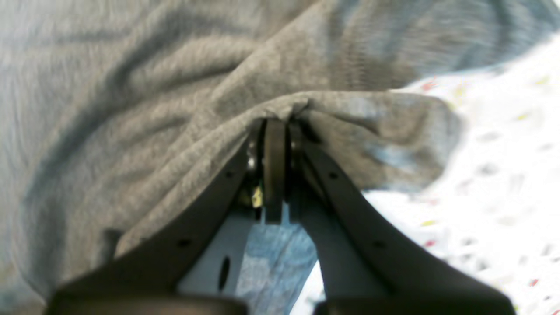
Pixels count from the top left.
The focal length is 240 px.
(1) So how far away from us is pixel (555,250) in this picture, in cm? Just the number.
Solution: 15.6
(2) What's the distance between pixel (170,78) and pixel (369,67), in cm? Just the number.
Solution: 10.9
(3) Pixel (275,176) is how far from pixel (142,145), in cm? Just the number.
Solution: 9.5
